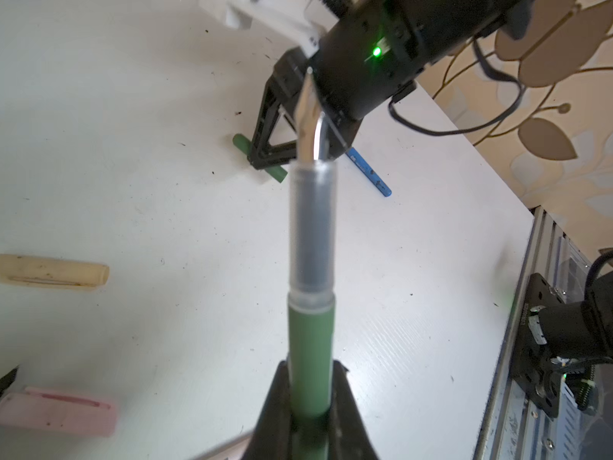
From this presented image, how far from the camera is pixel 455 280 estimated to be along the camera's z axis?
0.34 m

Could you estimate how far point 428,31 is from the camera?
0.14m

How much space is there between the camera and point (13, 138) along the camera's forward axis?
0.20 m

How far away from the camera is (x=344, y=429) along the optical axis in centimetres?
6.3

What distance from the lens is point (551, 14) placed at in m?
0.42

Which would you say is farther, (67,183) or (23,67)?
(23,67)

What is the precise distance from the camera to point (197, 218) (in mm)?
233

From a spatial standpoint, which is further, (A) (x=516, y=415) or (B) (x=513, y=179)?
(B) (x=513, y=179)

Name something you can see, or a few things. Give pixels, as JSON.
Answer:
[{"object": "green pen", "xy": [311, 331]}]

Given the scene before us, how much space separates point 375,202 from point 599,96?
1.516 feet

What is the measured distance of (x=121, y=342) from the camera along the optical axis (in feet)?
0.58

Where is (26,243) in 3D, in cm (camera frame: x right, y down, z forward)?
(-19.1, 0.8, 17.8)

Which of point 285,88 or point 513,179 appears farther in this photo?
point 513,179

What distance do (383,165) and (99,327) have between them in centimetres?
35.8

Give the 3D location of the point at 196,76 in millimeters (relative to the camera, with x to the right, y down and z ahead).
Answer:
(-127, -167, 300)

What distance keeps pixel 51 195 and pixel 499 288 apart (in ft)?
1.71

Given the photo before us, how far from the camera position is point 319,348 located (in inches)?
2.46

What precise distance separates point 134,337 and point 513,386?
1.334 ft
